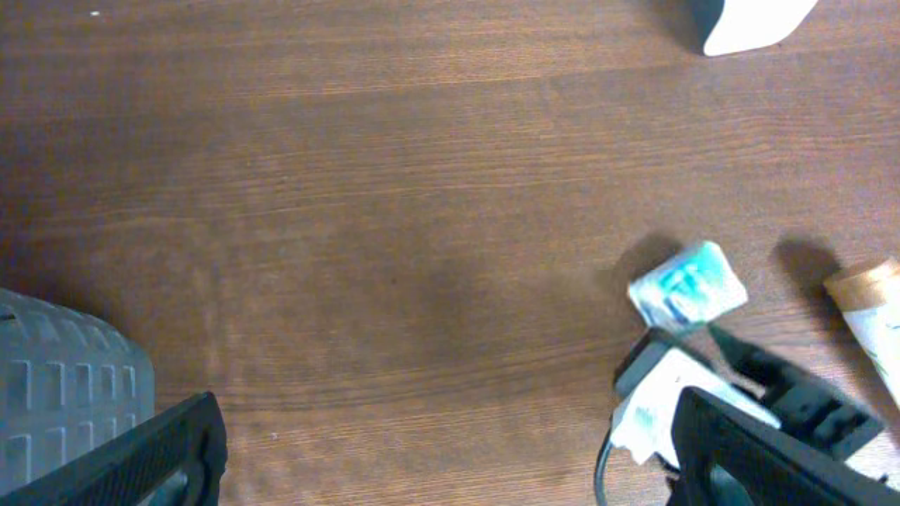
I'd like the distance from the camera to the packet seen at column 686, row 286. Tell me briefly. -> 34.6 cm or so.
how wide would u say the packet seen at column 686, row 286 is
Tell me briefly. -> roughly 5.4 cm
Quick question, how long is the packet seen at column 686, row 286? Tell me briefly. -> About 7.7 cm, I think.
